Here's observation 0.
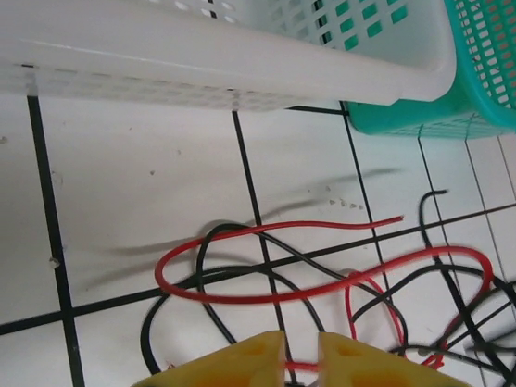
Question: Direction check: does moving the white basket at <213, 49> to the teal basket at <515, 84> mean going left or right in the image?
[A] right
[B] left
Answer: A

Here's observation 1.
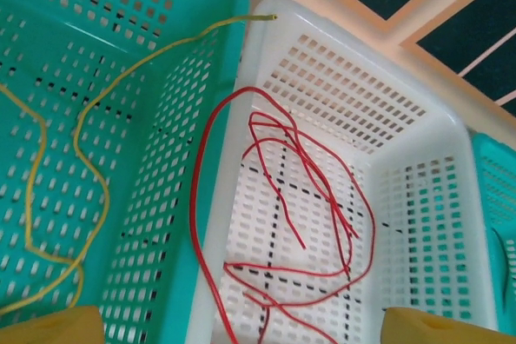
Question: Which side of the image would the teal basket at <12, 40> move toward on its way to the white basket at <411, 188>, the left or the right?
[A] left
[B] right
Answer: B

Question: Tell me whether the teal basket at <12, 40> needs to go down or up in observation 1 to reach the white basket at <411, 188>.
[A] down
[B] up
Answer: A

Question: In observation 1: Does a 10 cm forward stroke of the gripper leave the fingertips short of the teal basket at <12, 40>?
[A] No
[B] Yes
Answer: B

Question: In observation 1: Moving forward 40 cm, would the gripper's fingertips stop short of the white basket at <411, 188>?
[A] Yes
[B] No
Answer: B

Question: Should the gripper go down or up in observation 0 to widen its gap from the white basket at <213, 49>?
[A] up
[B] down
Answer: B

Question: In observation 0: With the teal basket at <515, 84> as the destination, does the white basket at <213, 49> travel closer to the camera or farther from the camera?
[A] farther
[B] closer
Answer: A

